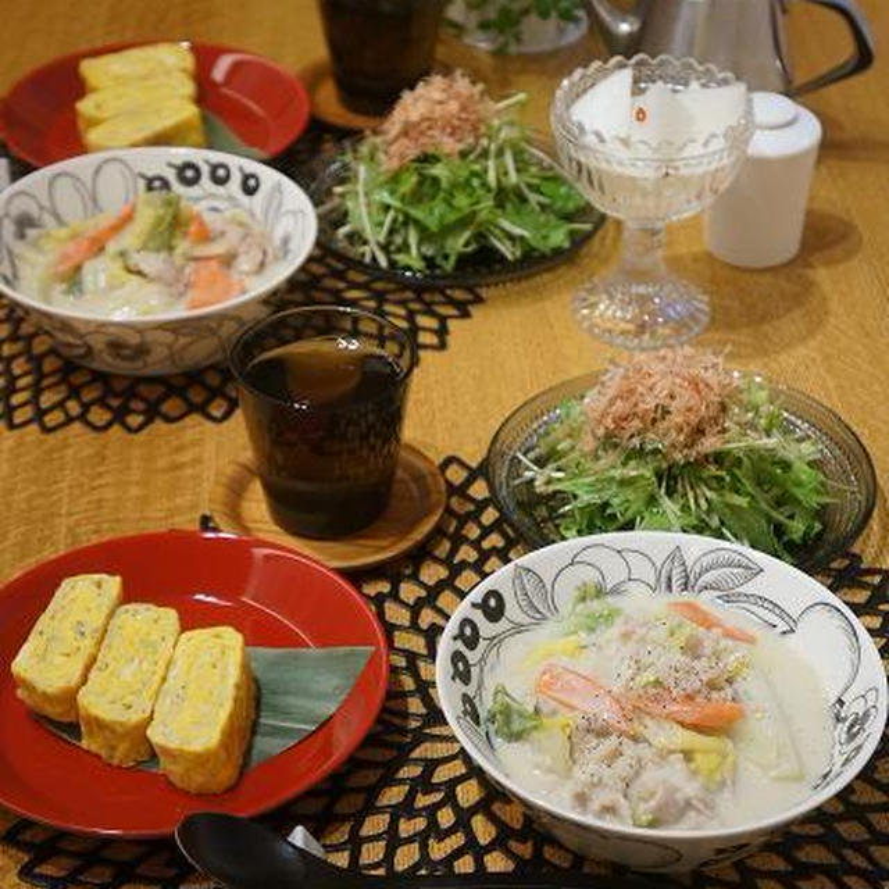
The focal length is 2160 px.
By my estimate, the rolled omelet slice seen at [127, 682] is 80 centimetres from the camera.
The estimated depth of pixel [556, 756] from the camera is 77 centimetres.
Looking through the camera, the bowl of greens seen at [684, 460] is about 90 centimetres away.
In this image, the depth of the glass dessert cup seen at [647, 197] is roughly 102 centimetres.
In camera coordinates, the brown drink in glass seen at [325, 413] has a depth of 88 centimetres.
